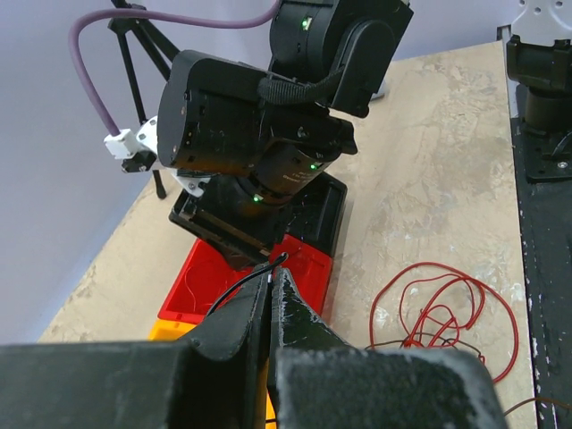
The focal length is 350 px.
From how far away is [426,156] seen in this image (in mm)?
518

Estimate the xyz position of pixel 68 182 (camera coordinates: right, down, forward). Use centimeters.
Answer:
(-43.1, -6.7, 66.6)

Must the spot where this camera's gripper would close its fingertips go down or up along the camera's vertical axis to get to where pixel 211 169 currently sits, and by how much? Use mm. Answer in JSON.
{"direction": "up", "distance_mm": 54}

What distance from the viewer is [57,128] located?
653 mm

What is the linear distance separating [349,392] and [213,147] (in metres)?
0.187

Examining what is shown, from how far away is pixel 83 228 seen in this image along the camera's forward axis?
0.688m

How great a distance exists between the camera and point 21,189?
0.598 m

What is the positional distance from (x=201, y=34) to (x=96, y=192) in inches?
17.72

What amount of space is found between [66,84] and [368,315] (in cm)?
69.5

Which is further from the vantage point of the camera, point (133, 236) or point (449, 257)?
point (133, 236)

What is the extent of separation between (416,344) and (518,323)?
0.323 feet

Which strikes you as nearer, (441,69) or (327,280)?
(327,280)

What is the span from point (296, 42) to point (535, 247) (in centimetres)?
33.4

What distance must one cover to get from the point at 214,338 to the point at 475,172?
18.95 inches

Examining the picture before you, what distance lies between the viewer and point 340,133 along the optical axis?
248mm

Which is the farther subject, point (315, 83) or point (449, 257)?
point (449, 257)

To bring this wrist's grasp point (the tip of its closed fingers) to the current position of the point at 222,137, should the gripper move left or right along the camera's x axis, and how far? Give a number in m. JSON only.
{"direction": "left", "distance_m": 0.032}

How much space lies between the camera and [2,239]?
57.3 centimetres

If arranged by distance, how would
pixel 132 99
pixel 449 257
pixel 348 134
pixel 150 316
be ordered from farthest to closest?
pixel 132 99 → pixel 150 316 → pixel 449 257 → pixel 348 134

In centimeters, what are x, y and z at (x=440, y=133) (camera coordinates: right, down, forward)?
(23.1, -13.0, 53.9)

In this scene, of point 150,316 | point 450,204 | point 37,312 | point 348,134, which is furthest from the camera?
point 37,312

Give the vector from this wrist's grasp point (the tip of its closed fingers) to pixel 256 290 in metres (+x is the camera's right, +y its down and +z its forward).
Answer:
(-0.003, -0.001, -0.036)

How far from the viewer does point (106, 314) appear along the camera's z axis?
1.843 ft

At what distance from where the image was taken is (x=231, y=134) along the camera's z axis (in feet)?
0.671

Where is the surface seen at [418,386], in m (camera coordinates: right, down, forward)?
(0.011, 0.015, 0.031)

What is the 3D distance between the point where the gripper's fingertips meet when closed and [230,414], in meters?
0.093

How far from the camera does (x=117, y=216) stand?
2.450 ft
